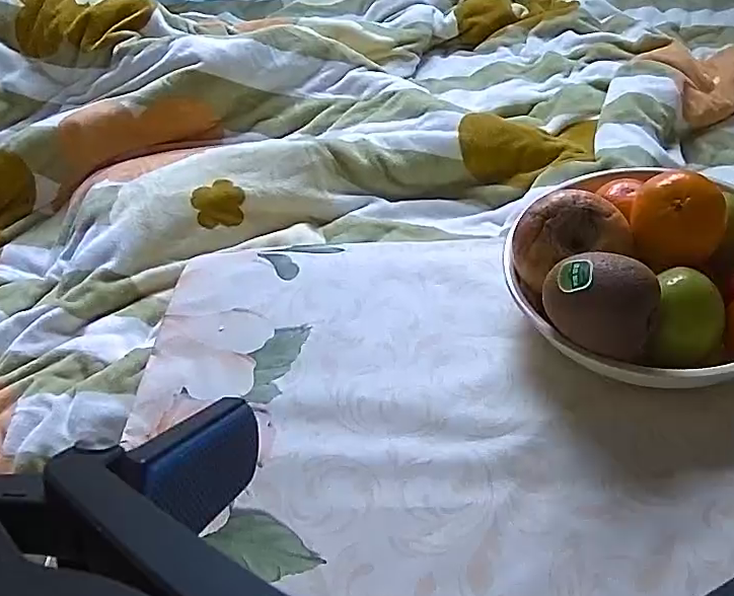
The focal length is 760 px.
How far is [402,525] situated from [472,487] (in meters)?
0.041

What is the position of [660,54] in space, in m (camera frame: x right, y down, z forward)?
(0.418, -0.352, 0.993)

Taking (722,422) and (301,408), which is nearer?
(722,422)

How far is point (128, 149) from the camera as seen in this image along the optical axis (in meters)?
0.976

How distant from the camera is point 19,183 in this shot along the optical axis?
96.4 cm

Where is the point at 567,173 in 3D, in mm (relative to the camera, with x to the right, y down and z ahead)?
(214, -133, 787)

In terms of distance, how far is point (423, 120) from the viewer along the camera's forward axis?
0.924 metres

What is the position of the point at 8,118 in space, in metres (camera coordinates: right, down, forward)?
(-0.565, -0.260, 1.057)

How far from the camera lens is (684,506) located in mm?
343

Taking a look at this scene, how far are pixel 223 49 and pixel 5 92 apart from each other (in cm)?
37.6

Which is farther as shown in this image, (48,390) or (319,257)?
(48,390)

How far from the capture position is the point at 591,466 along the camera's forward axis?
0.370 meters

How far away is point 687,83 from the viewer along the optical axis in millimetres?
942

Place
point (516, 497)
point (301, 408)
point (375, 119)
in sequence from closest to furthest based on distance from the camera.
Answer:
point (516, 497)
point (301, 408)
point (375, 119)

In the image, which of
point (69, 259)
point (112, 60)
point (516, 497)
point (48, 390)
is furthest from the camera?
point (112, 60)

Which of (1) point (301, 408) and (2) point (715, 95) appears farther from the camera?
(2) point (715, 95)

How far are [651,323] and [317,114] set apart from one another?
0.723 metres

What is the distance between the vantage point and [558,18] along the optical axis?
1.142 m

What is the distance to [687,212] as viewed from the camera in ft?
1.290

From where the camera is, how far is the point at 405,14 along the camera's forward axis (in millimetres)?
1206

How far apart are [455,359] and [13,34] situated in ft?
3.298

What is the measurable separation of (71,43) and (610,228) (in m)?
0.958

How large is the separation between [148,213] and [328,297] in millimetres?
440
